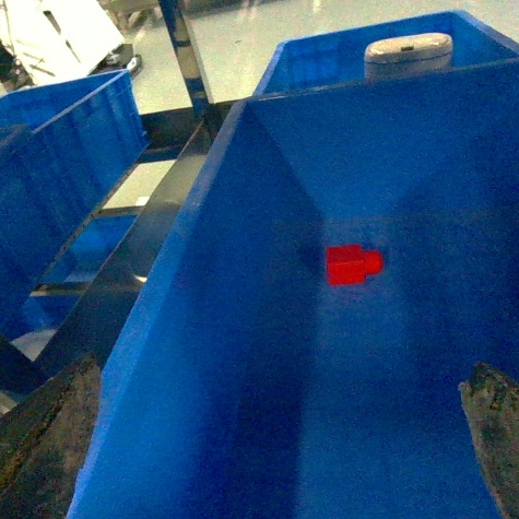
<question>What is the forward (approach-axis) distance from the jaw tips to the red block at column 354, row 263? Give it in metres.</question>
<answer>Looks like 0.326 metres.</answer>
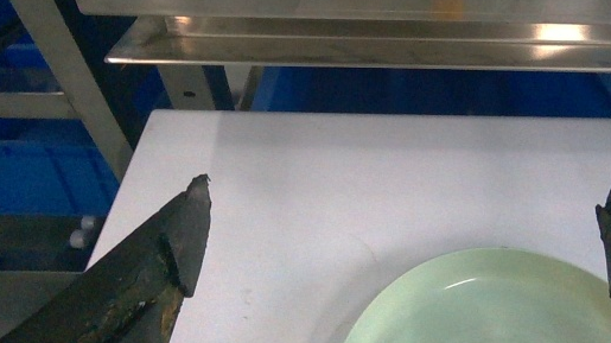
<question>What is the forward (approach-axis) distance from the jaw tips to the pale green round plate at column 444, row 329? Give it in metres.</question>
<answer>Looks like 0.078 metres.</answer>
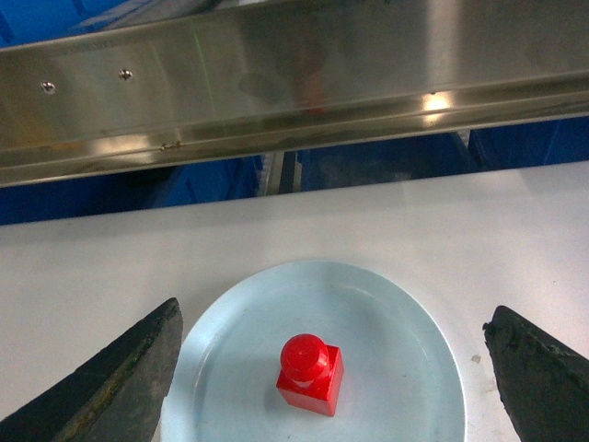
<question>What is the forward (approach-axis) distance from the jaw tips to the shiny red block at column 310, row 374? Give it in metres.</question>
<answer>Looks like 0.049 metres.</answer>
